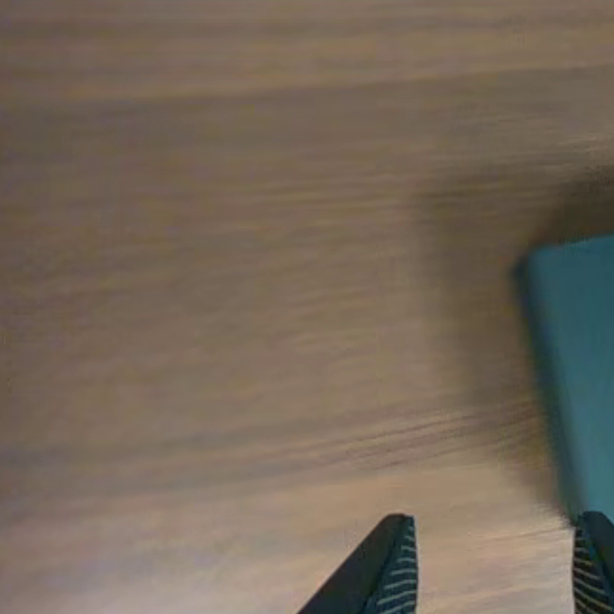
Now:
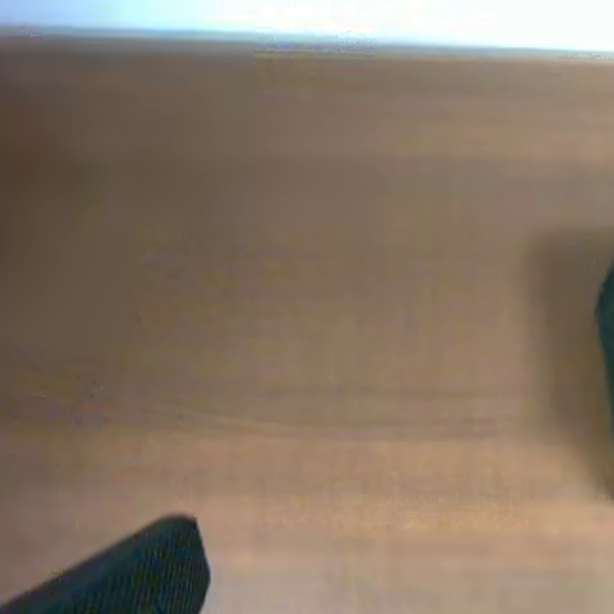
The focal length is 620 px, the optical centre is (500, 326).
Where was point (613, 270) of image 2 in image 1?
[530, 257]
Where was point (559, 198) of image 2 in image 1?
[447, 136]
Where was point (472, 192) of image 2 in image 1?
[330, 141]
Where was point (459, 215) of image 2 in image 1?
[317, 177]
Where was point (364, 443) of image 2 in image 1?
[248, 501]
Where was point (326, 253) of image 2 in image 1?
[144, 256]
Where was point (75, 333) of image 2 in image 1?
out of view
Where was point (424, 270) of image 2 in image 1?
[284, 262]
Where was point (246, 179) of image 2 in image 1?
out of view
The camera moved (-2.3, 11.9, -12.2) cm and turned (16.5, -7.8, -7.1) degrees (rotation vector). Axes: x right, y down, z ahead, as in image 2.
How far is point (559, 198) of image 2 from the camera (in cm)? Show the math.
Same point in image 1: (447, 136)
Lens distortion: small
Corrected for the turn = (447, 136) rotated by (-16.5, 7.8, 7.1) degrees = (544, 320)
Parallax in y = 320 - 198 = 122 px
Pixels from centre = 320 - 326 = -6 px
Depth = (focal length * move down - pixels from centre * move ahead) / parallax = (620 * 11.9 - (-6) * (-12.2)) / 122 = (7378 - 73.2) / 122 = 7304.8 / 122 = 59.9 cm
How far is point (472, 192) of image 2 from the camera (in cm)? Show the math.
Same point in image 1: (330, 141)
Lens distortion: small
Corrected for the turn = (330, 141) rotated by (-16.5, 7.8, 7.1) degrees = (435, 314)
Parallax in y = 314 - 192 = 122 px
Pixels from centre = 314 - 326 = -12 px
Depth = (focal length * move down - pixels from centre * move ahead) / parallax = (620 * 11.9 - (-12) * (-12.2)) / 122 = (7378 - 146.4) / 122 = 7231.6 / 122 = 59.3 cm
